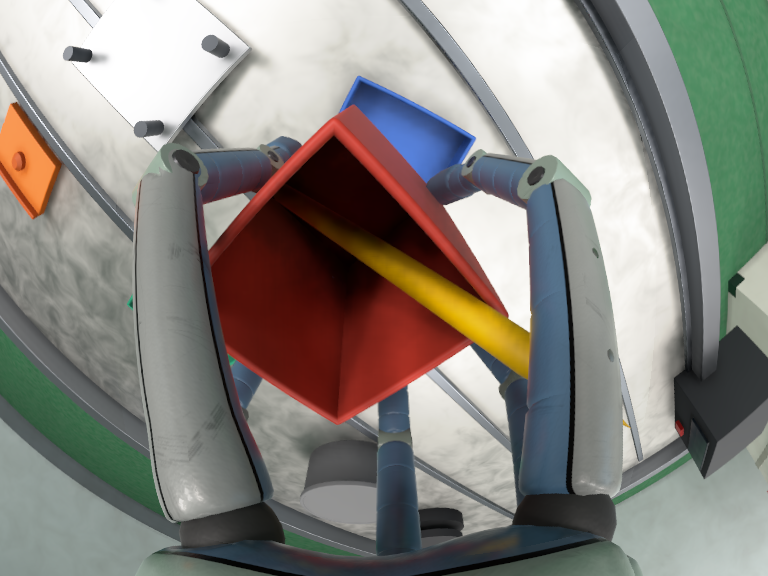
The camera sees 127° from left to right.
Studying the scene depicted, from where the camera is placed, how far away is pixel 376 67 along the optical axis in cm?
27.8

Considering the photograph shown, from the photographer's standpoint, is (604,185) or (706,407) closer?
(604,185)

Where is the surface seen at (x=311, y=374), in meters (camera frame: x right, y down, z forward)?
(-0.025, 0.030, 0.115)

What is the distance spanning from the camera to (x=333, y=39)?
0.262 m

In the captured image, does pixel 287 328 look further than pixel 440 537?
No

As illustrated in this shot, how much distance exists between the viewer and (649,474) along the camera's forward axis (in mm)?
678

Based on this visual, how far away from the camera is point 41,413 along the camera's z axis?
6.671 feet

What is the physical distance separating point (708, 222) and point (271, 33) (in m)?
0.547

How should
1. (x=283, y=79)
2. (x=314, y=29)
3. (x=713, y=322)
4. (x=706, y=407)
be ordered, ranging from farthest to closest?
(x=706, y=407)
(x=713, y=322)
(x=283, y=79)
(x=314, y=29)

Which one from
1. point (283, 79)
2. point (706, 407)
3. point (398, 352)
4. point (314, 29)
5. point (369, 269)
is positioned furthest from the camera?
point (706, 407)

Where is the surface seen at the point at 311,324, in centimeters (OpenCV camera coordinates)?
(-2.9, 1.4, 13.4)

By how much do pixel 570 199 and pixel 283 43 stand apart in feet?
1.049

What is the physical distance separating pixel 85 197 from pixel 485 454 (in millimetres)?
789

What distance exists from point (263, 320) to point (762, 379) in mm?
819

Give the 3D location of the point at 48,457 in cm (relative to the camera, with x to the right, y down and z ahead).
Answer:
(-372.3, 188.1, 220.2)

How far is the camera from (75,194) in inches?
12.61

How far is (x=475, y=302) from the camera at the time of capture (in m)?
0.086

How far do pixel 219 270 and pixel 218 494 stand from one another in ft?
0.289

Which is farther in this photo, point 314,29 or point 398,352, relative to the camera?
point 314,29

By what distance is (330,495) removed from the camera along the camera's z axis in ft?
1.650

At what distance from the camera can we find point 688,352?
0.472 m

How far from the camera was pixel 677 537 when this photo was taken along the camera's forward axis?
2.145 metres

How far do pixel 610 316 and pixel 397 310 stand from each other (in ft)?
0.286
